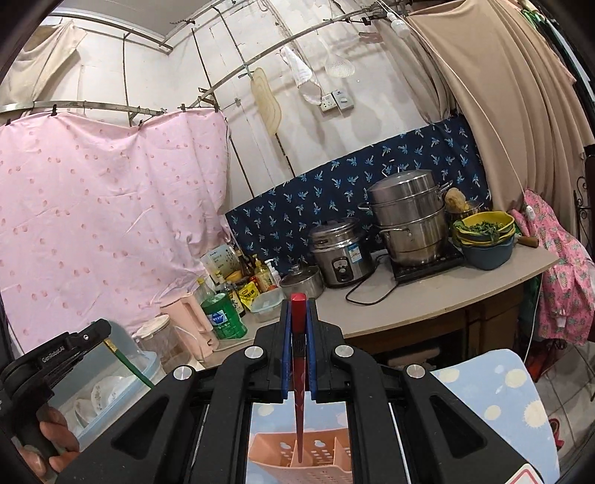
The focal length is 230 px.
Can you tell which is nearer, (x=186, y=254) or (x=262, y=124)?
(x=186, y=254)

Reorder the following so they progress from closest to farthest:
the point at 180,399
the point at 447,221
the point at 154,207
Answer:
the point at 180,399 → the point at 447,221 → the point at 154,207

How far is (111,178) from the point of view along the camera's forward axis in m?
0.661

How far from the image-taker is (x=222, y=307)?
82.3 cm

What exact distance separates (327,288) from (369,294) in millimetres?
245

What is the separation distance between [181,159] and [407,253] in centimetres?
113.2

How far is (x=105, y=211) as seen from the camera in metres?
0.611

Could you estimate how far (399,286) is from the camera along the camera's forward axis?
779 millimetres

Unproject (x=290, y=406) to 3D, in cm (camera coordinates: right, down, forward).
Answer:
(-2.0, 38.8, 48.0)

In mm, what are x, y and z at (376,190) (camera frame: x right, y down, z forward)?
(274, -209, 764)

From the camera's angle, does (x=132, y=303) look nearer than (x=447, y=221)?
Yes

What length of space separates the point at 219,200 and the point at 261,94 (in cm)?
62.9

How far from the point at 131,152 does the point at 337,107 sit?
1063mm

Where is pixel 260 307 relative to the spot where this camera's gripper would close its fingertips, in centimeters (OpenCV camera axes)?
(-16.1, 19.9, 79.9)

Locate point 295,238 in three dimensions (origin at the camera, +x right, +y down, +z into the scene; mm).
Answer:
(-22, -65, 1279)

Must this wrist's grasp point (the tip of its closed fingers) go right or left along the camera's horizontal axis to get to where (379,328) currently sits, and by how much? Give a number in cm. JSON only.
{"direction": "right", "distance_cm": 23.3}

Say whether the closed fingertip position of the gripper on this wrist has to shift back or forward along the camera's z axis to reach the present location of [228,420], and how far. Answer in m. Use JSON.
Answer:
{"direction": "back", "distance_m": 0.089}

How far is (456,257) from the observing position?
699 millimetres

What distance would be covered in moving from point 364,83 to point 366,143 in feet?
1.184

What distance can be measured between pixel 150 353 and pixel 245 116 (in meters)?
1.307

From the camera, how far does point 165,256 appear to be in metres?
0.860

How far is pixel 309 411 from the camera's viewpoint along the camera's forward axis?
445mm

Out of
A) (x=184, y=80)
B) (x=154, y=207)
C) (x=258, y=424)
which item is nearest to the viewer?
(x=258, y=424)

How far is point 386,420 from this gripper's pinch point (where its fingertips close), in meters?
0.091

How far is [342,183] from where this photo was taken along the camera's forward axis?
1.080 metres

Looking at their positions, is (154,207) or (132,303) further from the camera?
(154,207)

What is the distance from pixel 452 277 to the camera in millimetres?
663
